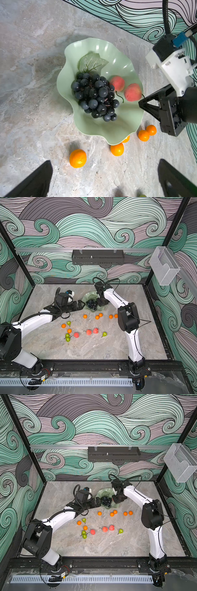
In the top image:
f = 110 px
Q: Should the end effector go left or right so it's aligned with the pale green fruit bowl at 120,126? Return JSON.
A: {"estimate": "right"}
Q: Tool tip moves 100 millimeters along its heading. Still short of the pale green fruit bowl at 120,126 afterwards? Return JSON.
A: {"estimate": true}
